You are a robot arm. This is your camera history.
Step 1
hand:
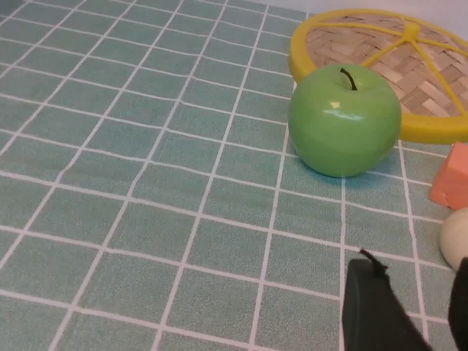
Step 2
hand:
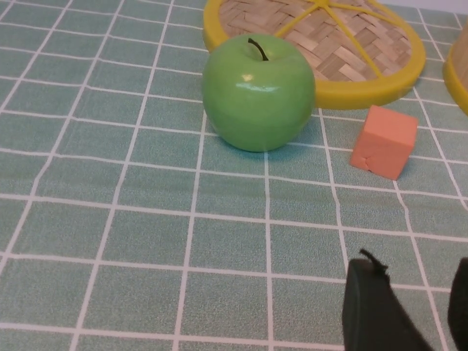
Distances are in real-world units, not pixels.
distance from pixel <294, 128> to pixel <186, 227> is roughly 10 centimetres
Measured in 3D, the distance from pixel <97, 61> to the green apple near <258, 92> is 17 centimetres.
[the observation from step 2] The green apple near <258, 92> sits 28 centimetres from the camera.
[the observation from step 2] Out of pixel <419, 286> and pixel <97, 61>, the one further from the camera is pixel <97, 61>.
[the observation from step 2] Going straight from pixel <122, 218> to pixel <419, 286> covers 18 centimetres.
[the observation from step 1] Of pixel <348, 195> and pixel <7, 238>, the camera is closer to pixel <7, 238>.
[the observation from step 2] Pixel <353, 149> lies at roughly 32 centimetres from the camera.
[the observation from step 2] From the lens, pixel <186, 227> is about 27 centimetres away.
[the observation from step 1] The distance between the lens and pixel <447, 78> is 40 centimetres.
